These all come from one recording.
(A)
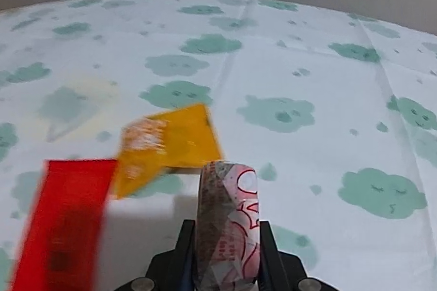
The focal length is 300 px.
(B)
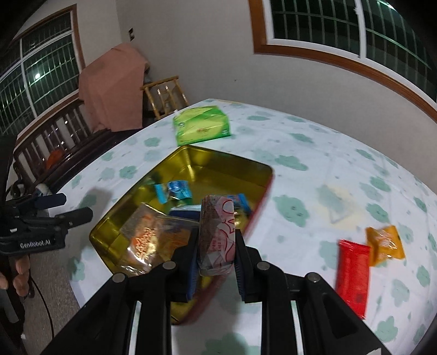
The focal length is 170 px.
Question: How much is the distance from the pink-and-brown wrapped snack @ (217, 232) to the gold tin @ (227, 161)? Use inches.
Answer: That's roughly 7.5 in.

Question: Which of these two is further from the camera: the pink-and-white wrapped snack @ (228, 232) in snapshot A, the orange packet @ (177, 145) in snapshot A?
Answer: The orange packet is farther.

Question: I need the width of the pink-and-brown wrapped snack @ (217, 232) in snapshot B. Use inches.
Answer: I'd put it at 0.9 in.

